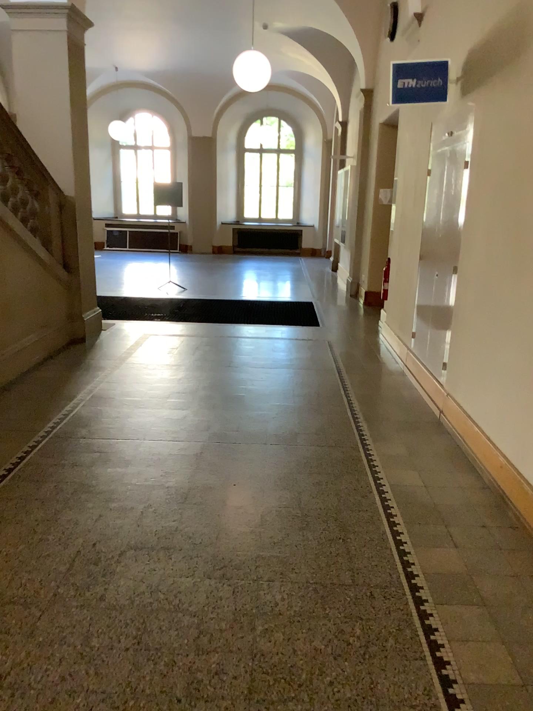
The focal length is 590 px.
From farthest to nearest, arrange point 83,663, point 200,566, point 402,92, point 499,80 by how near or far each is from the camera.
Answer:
point 402,92 > point 499,80 > point 200,566 > point 83,663

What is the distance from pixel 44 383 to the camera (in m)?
4.71

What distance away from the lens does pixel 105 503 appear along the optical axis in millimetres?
3000

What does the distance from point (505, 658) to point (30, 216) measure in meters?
4.57

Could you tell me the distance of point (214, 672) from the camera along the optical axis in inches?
76.7

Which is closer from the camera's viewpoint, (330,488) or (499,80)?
(330,488)

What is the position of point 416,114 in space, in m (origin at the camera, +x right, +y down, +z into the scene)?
(1.15, -1.79, 4.51)

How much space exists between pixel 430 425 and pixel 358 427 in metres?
0.55

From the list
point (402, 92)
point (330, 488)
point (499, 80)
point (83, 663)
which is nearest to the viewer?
point (83, 663)

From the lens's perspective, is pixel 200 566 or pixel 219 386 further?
pixel 219 386

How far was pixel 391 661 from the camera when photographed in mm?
2025

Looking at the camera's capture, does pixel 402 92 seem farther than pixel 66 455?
Yes

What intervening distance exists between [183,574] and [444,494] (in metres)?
1.52

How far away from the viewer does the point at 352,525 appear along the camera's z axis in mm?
2865

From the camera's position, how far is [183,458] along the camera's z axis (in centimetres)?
358

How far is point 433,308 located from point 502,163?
1.38 metres

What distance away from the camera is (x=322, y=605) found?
2.29 m

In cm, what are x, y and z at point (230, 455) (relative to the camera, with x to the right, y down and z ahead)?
(-22, 67, 365)

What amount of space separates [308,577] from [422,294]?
115 inches

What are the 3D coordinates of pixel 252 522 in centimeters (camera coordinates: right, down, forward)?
(-6, 85, 288)

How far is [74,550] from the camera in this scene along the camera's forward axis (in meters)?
2.59

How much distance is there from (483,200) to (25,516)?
314 centimetres

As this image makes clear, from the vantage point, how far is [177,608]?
7.40 ft
